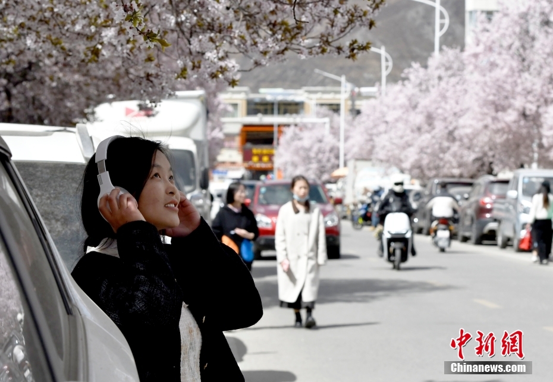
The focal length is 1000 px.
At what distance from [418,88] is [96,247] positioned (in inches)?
2191

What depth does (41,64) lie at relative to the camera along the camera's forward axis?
15.1 m

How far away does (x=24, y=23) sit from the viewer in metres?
8.86

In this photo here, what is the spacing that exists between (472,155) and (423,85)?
508 inches

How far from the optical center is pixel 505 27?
3575cm

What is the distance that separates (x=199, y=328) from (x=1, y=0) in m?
5.90

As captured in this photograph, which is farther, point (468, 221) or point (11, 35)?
point (468, 221)

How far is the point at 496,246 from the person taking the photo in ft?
91.2

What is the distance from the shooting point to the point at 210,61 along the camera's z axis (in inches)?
348

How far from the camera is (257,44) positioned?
859 centimetres

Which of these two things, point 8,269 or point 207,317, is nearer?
point 8,269

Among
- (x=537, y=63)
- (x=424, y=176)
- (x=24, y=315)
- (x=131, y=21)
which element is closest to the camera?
(x=24, y=315)

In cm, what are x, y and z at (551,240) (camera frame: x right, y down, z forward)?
(559, 100, 2041)

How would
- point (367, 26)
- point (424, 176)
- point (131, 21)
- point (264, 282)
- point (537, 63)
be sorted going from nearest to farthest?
point (131, 21) < point (367, 26) < point (264, 282) < point (537, 63) < point (424, 176)

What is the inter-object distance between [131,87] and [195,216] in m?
7.86

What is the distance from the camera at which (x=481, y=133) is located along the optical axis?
125 feet

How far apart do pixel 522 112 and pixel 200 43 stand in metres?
27.8

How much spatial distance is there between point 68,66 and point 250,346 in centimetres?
468

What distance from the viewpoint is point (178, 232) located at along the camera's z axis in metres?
3.21

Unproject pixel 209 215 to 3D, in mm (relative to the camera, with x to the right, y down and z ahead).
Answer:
(-1289, 475, 19328)

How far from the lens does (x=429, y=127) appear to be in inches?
2088

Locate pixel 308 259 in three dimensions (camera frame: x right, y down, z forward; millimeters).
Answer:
(358, 774, 11305)

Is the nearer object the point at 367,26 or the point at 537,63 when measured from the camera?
the point at 367,26
